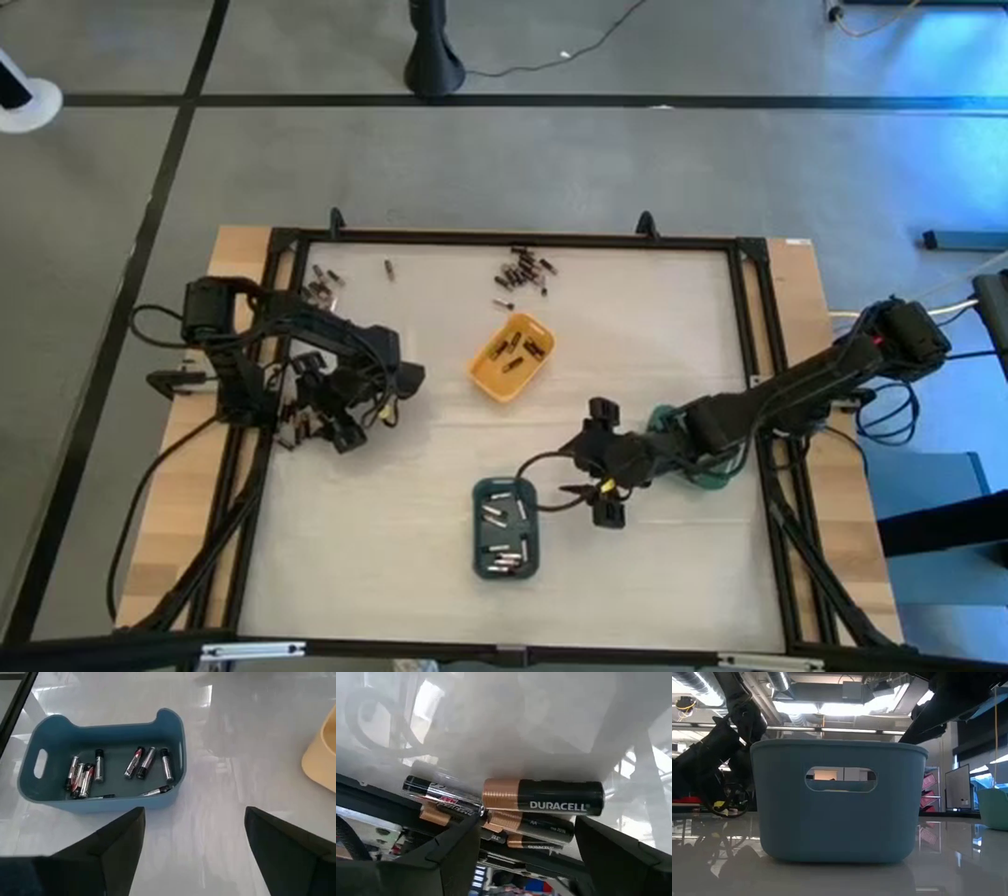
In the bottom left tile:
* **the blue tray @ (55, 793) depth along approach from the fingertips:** 112 mm
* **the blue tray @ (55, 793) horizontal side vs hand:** left
